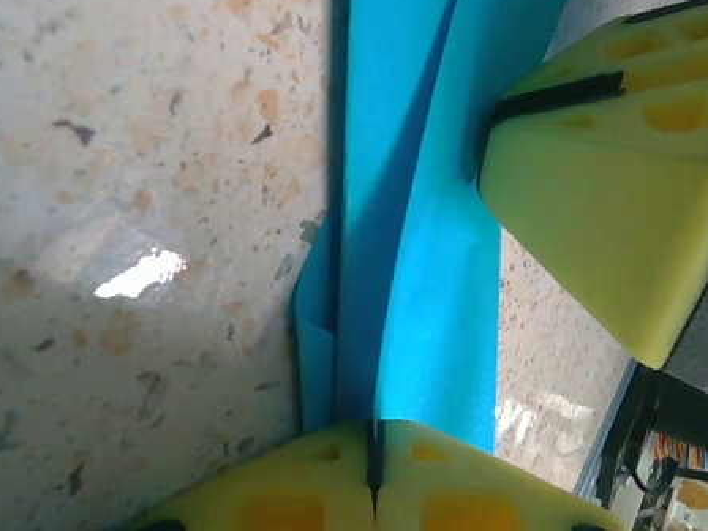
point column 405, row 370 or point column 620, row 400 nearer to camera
point column 405, row 370
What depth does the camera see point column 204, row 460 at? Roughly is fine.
7 cm
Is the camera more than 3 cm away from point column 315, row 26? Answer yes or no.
yes
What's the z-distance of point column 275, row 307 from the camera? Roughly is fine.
8 cm
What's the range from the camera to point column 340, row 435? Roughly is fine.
8 cm
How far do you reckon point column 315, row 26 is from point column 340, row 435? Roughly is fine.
5 cm
